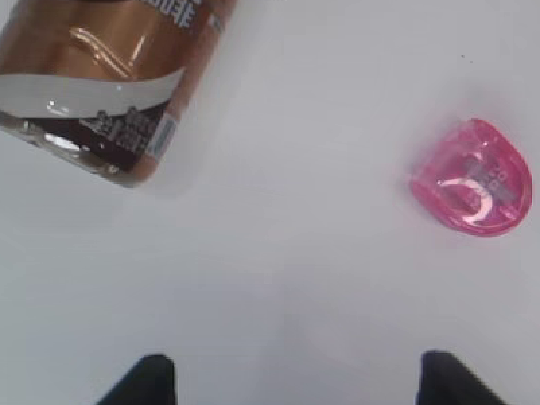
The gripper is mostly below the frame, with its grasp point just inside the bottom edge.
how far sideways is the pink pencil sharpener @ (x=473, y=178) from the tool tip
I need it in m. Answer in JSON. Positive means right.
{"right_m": 0.065}
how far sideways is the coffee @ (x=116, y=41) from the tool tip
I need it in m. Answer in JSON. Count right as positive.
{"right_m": -0.049}
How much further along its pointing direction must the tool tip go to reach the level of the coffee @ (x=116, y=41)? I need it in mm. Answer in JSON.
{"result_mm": 87}
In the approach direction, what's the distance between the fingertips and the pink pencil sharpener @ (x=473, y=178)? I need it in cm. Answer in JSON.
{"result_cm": 13.2}
